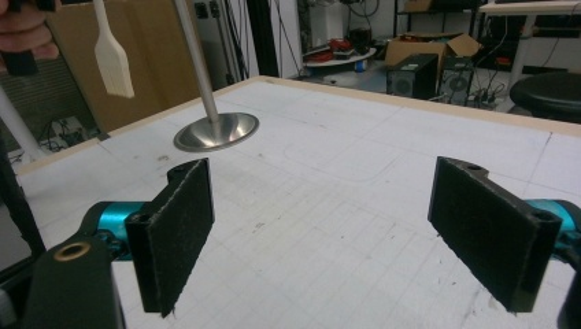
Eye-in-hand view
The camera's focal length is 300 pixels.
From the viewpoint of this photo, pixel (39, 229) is 34 cm away.
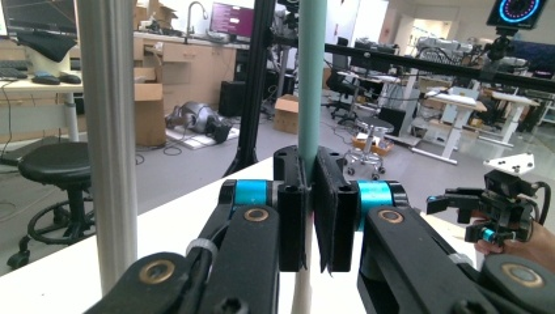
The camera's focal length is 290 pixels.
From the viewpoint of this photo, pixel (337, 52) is 128 cm away.
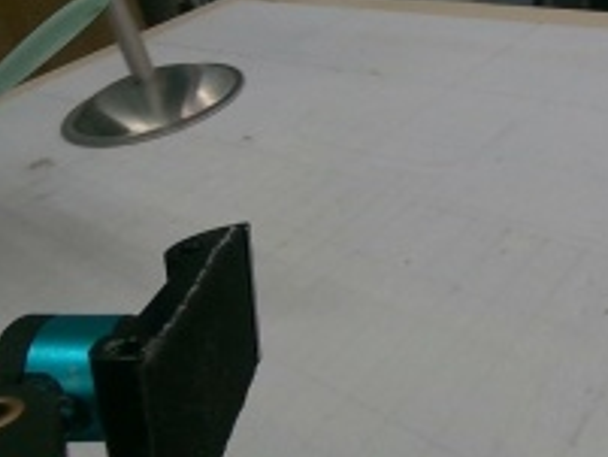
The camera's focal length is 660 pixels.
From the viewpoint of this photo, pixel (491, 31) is 53 cm away.
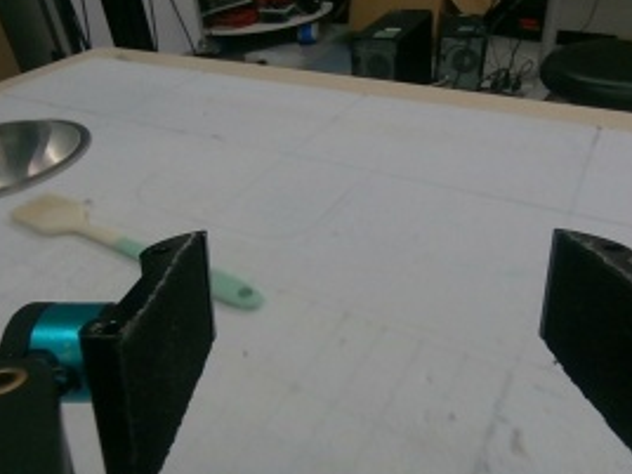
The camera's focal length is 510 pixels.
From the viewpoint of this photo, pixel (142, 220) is 33 cm away.
